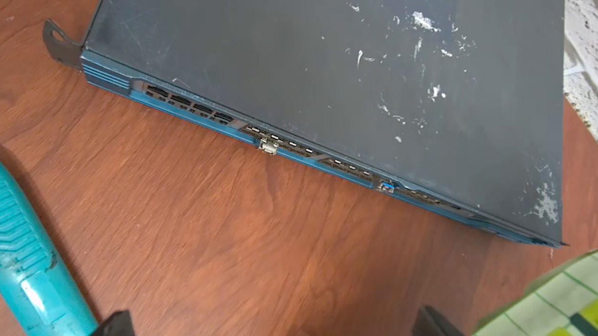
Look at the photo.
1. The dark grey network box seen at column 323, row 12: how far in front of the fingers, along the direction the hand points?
183 mm.
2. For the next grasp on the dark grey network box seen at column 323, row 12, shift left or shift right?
Right.
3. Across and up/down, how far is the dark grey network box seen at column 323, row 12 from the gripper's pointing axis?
34 mm right, 56 mm up.
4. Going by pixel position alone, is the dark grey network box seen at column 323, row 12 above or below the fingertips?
Above.
